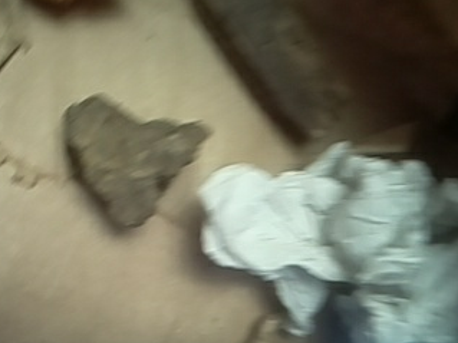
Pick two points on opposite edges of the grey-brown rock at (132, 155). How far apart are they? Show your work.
Physical size ≈ 3.4 cm
Endpoints: (67, 107), (169, 182)
Size in pixels = sqrt((169 - 67)^2 + (182 - 107)^2) = 127 px
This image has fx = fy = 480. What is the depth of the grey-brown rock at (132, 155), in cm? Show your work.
Depth = focal length * physical size / size in pixels = 480 * 3.4 / 127 = 12.9 cm
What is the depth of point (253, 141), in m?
0.156
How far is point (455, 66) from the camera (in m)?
0.146
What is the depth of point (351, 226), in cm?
12.2
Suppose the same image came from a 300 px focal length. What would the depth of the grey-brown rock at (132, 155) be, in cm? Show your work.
Depth = focal length * physical size / size in pixels = 300 * 3.4 / 127 = 8.0 cm
